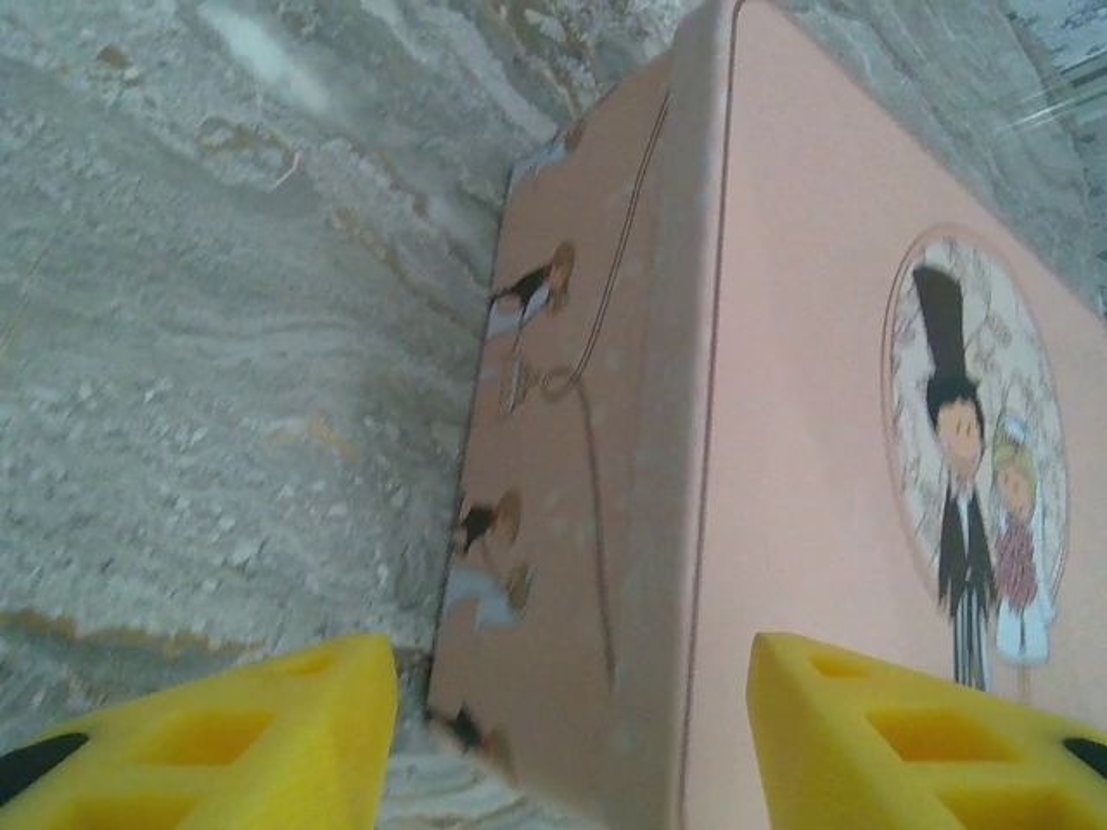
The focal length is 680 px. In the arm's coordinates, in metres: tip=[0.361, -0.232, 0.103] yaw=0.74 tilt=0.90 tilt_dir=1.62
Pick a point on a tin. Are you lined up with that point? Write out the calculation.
Tin: pixel (813, 434)
Spot straight below the gripper: (344, 623)
Error right in the image ~ 0.062 m
Error up in the image ~ 0.040 m
Image right, in the arm's axes = (cos(yaw), sin(yaw)) = (cos(0.74), sin(0.74)) = (0.738, 0.674)
Image up, in the arm's axes = (-sin(yaw), cos(yaw)) = (-0.674, 0.738)
Move = error right * image right + error up * image up = 0.062 * (0.738, 0.674) + 0.040 * (-0.674, 0.738) = (0.019, 0.071) m
New position = tip + move = (0.361, -0.232) + (0.019, 0.071) = (0.380, -0.161) m
Distance to move = sqrt(0.019**2 + 0.071**2) = 0.073 m
Lined up (within 0.02 m)? 0.073 >= 0.02, so no
